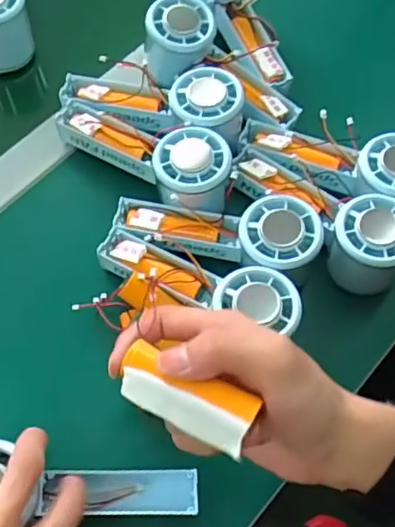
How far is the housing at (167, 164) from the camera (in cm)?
46.0
